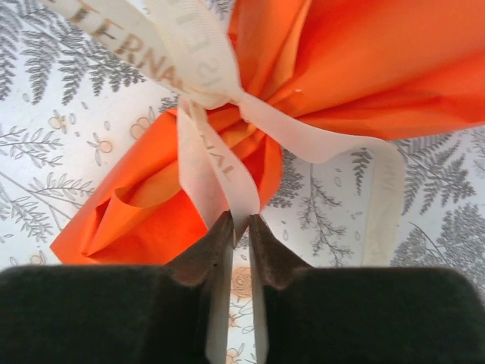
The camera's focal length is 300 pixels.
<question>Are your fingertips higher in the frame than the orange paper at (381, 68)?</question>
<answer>no</answer>
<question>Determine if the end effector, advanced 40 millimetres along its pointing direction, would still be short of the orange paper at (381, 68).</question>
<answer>yes</answer>
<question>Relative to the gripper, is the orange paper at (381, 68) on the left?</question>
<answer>no</answer>
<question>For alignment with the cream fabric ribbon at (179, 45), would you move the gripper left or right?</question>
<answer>left</answer>
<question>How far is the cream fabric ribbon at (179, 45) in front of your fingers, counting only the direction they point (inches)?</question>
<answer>about 1.1 inches</answer>
